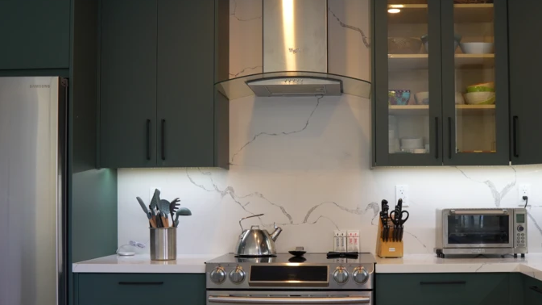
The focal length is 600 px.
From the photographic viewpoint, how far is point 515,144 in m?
2.95

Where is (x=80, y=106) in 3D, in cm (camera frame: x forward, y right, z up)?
(303, -92, 22)

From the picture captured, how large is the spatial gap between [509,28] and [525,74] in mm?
258

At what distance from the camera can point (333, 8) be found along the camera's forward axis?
11.3 ft

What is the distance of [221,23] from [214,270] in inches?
53.0

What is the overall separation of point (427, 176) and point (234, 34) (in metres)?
1.36

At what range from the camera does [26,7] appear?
304 centimetres

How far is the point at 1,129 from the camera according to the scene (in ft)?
9.36

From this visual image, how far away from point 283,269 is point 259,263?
116 millimetres

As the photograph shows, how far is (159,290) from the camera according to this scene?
2.82m

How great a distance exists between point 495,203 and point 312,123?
1122 millimetres

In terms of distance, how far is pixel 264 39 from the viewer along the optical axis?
3157mm

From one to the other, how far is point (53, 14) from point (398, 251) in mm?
2042

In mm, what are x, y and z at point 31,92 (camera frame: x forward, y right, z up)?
(2860, -1079, 268)

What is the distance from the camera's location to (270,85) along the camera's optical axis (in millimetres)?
3079

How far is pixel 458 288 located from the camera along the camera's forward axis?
2647mm

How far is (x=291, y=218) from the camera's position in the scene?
338 centimetres

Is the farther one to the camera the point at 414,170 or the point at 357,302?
the point at 414,170

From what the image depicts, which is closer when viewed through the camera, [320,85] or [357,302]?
[357,302]

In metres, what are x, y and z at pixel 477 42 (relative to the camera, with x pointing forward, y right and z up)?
(3.04, 1.06, 0.57)

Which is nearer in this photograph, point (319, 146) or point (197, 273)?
point (197, 273)
